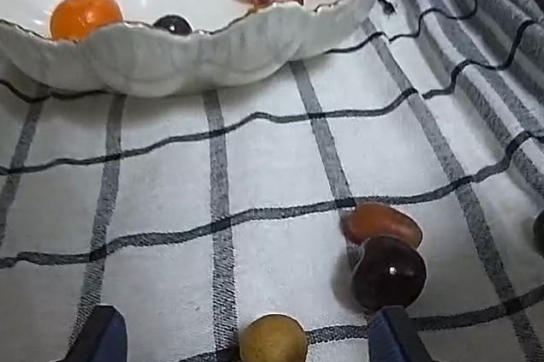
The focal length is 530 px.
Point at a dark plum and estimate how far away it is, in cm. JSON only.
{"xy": [389, 275], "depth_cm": 17.5}
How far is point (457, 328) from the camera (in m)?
0.180
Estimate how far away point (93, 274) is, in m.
0.204
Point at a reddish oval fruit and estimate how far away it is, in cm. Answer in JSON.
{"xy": [382, 225], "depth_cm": 20.1}
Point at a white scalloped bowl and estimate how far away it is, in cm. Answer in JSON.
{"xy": [116, 62], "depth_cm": 22.4}
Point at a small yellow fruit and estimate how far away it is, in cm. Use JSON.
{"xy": [273, 346], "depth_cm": 16.0}
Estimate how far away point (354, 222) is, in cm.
20.7
